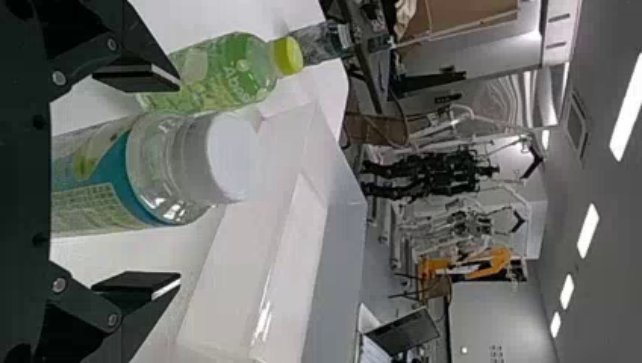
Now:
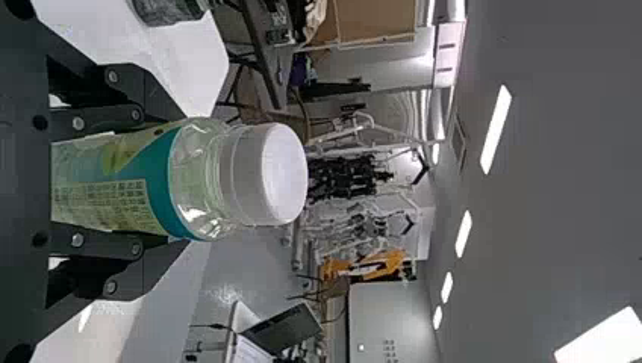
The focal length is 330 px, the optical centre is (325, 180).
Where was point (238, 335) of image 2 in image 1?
[364, 336]
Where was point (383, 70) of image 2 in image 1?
[479, 55]
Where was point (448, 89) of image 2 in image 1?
[561, 67]
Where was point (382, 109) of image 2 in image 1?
[479, 98]
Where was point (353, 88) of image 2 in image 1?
[446, 78]
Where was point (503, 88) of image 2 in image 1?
[640, 57]
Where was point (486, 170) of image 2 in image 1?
[619, 156]
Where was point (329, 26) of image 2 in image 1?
[420, 20]
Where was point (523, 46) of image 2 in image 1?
out of view
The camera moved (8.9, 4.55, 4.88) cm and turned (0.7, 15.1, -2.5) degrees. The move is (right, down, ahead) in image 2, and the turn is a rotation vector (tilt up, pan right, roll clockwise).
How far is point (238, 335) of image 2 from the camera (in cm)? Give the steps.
Same point in image 1: (364, 336)
Lens distortion: small
With the camera's turn undone = (364, 336) rotated by (-0.7, -15.1, 2.5) degrees = (269, 342)
Disparity in x = 269 - 238 = 31 px
Pixels from centre = 269 - 325 = -56 px
Depth = (focal length * move right - pixels from centre * move ahead) / disparity = (330 * 8.9 - (-56) * 4.88) / 31 = (2937 - (-273.28)) / 31 = 3210.28 / 31 = 103.6 cm
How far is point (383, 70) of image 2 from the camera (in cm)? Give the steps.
Same point in image 1: (479, 55)
Lens distortion: small
With the camera's turn undone = (479, 55) rotated by (-0.7, -15.1, 2.5) degrees = (387, 74)
Disparity in x = 387 - 383 = 4 px, too small to triangulate
Depth: about 547.6 cm
